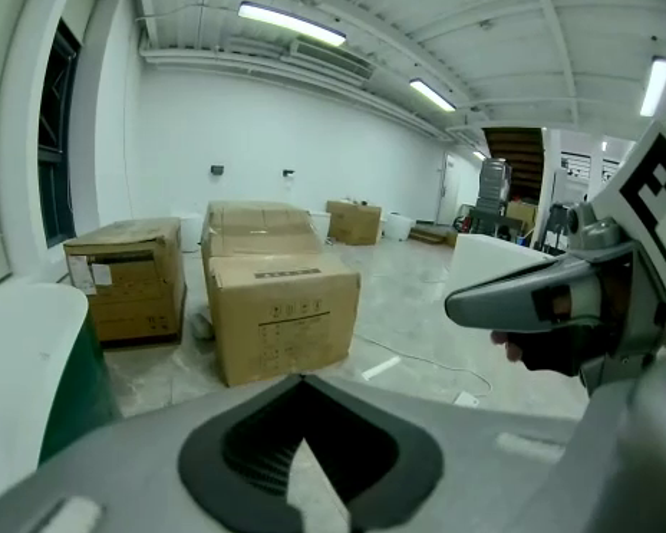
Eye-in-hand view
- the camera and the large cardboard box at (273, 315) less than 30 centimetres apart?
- nope
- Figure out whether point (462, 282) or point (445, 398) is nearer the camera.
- point (445, 398)
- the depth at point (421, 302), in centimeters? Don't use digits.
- one hundred sixty-seven centimetres
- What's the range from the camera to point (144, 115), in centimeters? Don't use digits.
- one hundred sixty-three centimetres
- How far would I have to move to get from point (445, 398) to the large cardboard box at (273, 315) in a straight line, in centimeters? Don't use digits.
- eighty centimetres
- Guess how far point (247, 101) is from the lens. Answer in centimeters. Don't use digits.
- two hundred twenty-nine centimetres
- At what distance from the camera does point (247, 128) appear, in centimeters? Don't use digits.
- two hundred forty-two centimetres
